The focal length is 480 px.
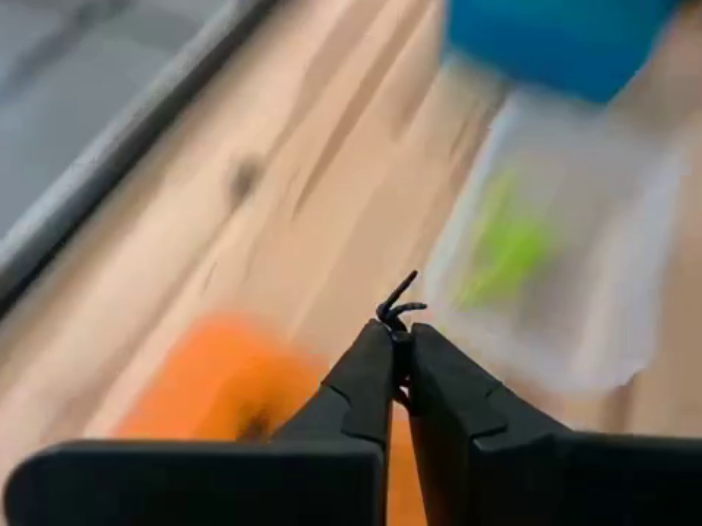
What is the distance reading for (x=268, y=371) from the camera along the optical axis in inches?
12.25

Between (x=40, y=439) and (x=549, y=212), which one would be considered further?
(x=549, y=212)

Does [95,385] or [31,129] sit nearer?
[95,385]

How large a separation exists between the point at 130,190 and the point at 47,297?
102 millimetres

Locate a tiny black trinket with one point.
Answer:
(395, 309)

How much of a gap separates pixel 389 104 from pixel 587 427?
31.0 cm

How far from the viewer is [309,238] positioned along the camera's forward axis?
1.191ft

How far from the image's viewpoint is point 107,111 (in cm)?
160.5

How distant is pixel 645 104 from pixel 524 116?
0.408ft

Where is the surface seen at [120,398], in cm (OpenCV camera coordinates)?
(-14.6, 8.6, 29.9)

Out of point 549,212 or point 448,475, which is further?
point 549,212

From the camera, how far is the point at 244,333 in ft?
1.061

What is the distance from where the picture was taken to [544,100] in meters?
0.447

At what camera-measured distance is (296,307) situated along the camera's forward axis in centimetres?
33.5

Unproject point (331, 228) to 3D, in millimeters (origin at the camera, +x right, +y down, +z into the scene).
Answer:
(-15, -27, 368)

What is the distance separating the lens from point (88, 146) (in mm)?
1522

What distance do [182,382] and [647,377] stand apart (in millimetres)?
310

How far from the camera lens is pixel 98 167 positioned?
0.371 metres
